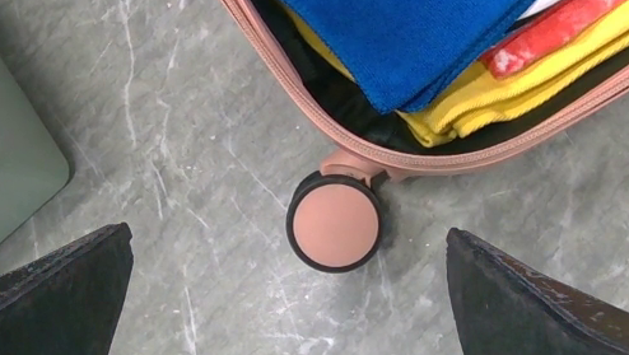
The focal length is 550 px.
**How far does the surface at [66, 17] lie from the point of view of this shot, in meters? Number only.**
0.410

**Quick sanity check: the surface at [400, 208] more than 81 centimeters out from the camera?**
no

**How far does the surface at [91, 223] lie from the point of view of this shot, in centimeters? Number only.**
38.6

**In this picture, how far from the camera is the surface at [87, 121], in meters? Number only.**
0.396

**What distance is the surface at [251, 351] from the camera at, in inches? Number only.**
14.0

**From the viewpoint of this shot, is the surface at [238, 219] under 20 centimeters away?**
no

